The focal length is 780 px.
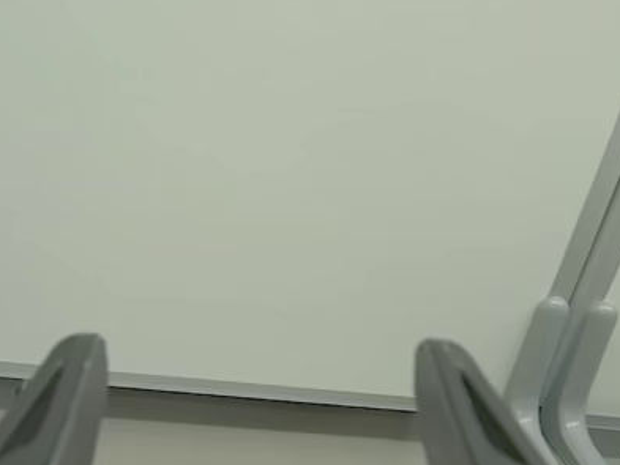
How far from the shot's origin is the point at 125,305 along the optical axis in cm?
83.0

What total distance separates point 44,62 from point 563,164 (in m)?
0.544

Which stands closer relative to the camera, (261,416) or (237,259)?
(237,259)

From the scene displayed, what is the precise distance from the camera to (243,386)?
90.1 cm

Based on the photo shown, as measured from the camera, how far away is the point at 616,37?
82.1 centimetres

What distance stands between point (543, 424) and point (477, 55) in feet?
1.554

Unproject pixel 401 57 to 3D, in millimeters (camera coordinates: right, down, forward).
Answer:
(87, -168, 784)

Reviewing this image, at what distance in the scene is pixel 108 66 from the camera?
730 millimetres

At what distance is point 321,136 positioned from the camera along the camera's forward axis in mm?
799

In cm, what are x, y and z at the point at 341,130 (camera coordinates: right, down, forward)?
(3.0, -10.2, 80.0)

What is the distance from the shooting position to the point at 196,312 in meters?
0.850

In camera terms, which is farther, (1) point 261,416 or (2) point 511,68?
(1) point 261,416

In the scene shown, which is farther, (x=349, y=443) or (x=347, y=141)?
(x=349, y=443)

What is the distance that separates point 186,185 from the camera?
790 mm

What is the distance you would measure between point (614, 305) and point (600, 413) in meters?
0.162

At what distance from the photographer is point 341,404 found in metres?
0.936

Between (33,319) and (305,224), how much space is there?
313mm

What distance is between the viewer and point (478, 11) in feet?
2.568

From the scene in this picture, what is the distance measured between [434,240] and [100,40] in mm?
408

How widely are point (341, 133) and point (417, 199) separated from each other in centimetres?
11.5

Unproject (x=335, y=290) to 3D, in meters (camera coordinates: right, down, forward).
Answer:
(0.028, 0.066, 0.871)
